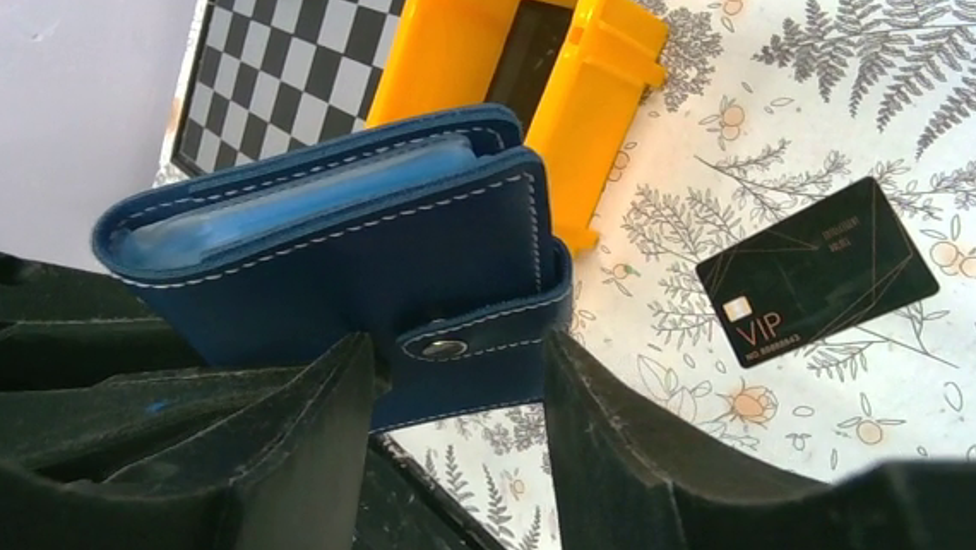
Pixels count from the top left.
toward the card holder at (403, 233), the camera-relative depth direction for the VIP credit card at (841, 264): closer
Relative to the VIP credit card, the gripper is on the left.
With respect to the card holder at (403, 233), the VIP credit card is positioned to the right in the frame.
